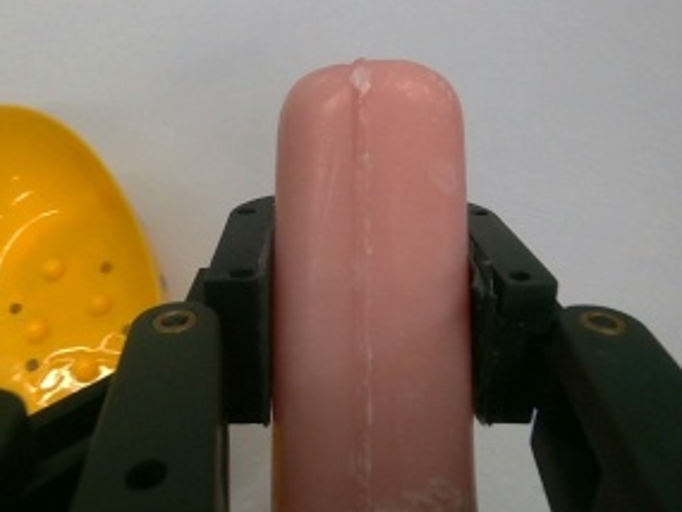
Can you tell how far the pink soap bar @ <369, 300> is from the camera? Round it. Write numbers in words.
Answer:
eight centimetres
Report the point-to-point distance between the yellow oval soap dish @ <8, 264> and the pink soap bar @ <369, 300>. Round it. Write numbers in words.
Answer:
fourteen centimetres
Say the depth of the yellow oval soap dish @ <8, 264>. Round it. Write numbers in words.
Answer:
seventeen centimetres
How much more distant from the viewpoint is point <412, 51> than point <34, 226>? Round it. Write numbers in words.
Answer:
eight centimetres
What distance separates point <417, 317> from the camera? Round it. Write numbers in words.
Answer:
eight centimetres
